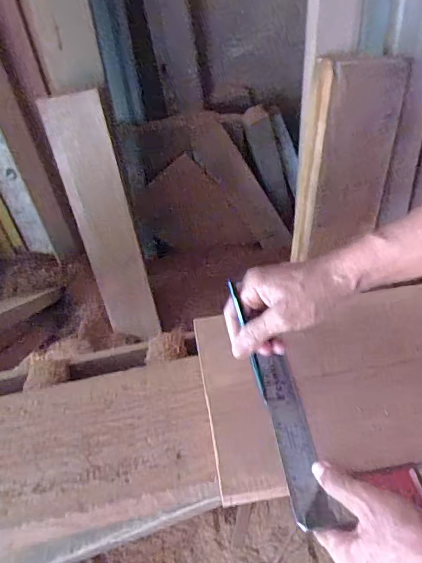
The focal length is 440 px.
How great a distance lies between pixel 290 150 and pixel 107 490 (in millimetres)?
1110

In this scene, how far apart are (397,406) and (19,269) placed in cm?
115.2

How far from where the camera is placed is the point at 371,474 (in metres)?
0.418

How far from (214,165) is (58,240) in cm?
51.7

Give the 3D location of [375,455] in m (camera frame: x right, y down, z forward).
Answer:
(0.162, 0.171, 0.433)

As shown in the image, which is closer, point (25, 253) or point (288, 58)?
point (288, 58)

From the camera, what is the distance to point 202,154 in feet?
4.173

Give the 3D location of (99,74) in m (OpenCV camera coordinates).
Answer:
(-0.265, -0.493, 1.052)

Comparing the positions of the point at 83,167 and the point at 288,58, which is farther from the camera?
the point at 288,58

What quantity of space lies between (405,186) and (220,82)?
22.73 inches

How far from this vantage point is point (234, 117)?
47.35 inches

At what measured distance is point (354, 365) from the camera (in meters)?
0.499

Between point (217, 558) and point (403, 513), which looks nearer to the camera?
point (403, 513)

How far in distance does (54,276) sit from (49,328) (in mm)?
294

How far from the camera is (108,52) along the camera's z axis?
101.7 centimetres

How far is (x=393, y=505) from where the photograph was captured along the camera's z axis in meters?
0.349

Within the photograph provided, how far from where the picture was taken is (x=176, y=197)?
4.396 feet

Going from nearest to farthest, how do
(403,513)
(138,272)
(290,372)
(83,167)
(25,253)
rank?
(403,513) < (290,372) < (83,167) < (138,272) < (25,253)

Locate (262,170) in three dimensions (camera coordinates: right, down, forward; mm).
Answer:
(158, -340, 1356)

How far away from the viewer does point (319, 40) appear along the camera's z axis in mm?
1133

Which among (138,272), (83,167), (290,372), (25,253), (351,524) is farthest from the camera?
(25,253)

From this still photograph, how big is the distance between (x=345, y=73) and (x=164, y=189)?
599mm

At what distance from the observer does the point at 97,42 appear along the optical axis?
98.2 centimetres
